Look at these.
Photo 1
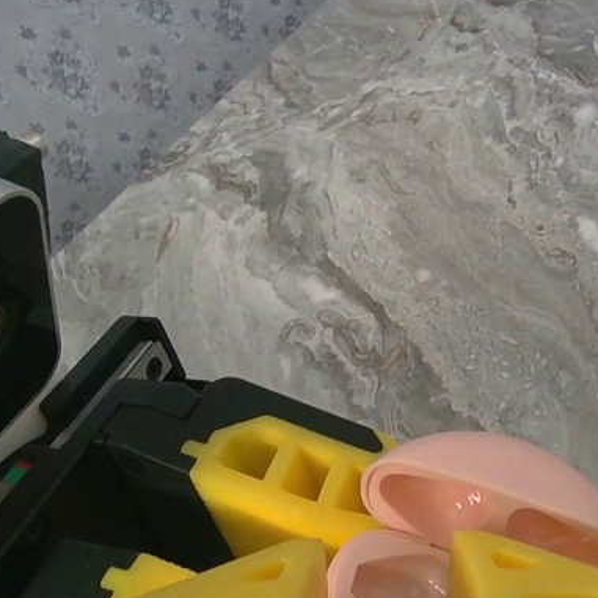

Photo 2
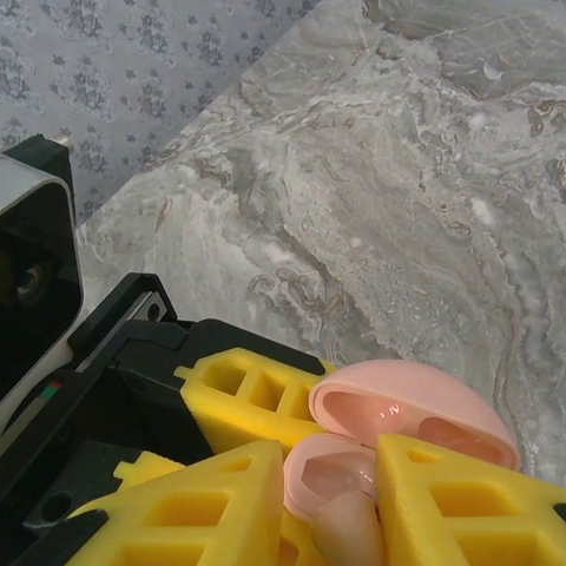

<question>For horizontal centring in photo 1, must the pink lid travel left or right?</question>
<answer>left</answer>
